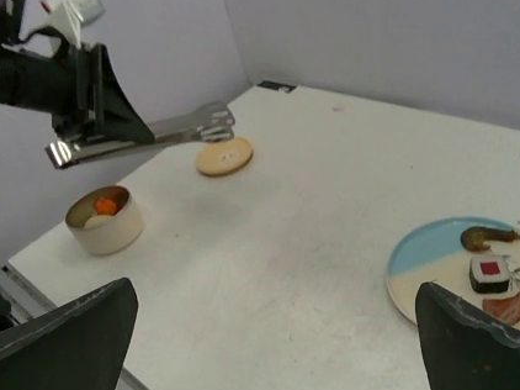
### Give your best guess for how wide the sushi roll is. [centimetres] Tell me briefly.
Looks like 4.6 cm.

### distance camera the plate at (430, 256)
[centimetres] Tell me briefly.
Depth: 65.5 cm.

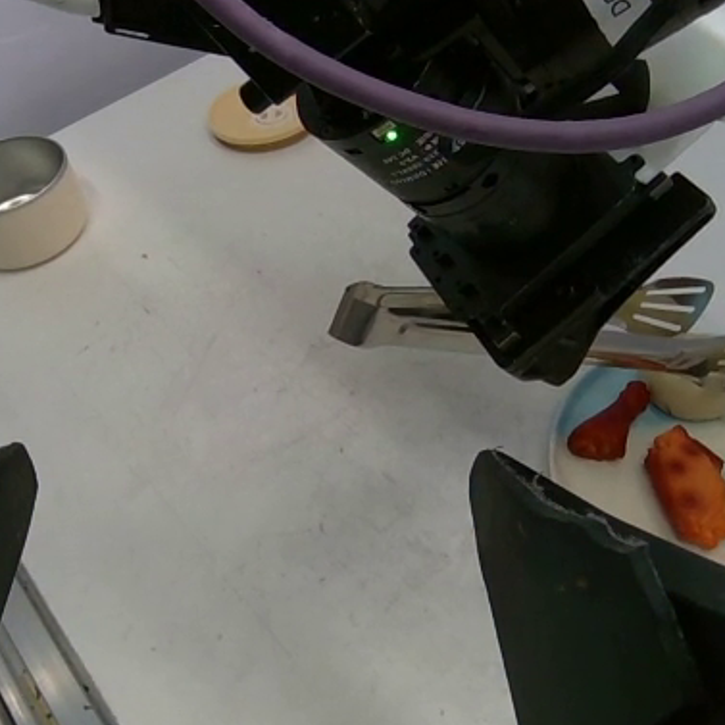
### Give your best guess for how wide the food at (685, 468) is. [centimetres] Tell me briefly.
Looks like 3.7 cm.

### distance camera the food at (685, 468)
[centimetres] Tell me briefly.
Depth: 41.2 cm.

